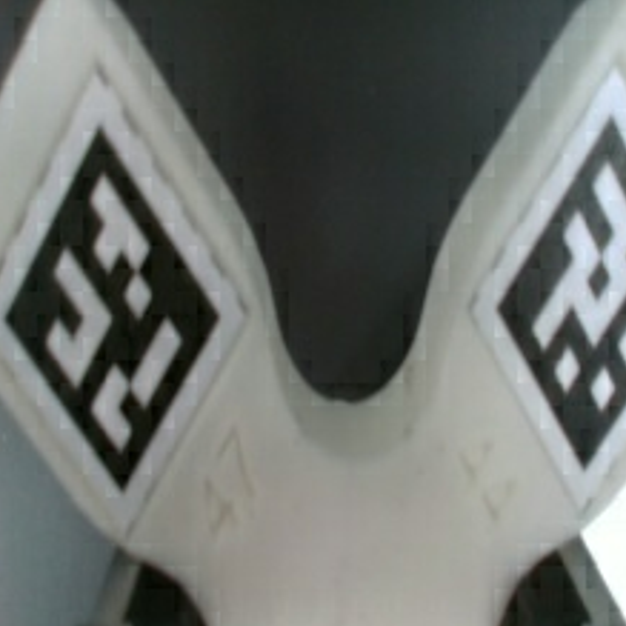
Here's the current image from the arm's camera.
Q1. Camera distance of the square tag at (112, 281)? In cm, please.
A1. The camera is 5.8 cm from the square tag at (112, 281).

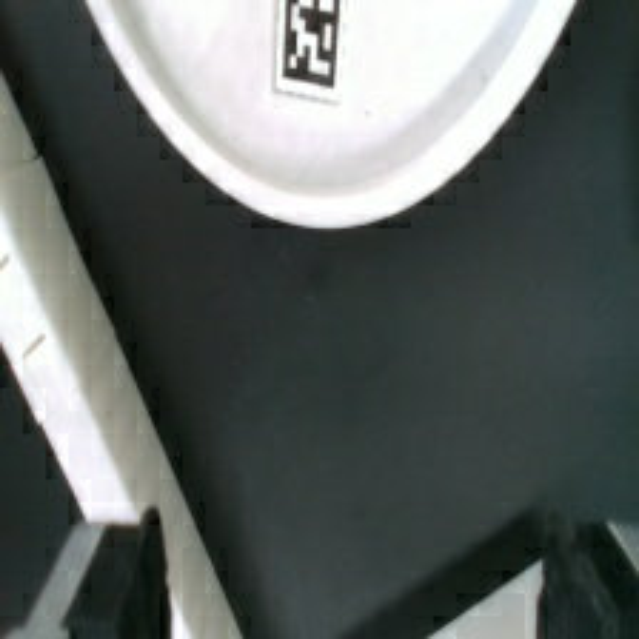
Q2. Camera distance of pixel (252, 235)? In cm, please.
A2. The camera is 18.8 cm from pixel (252, 235).

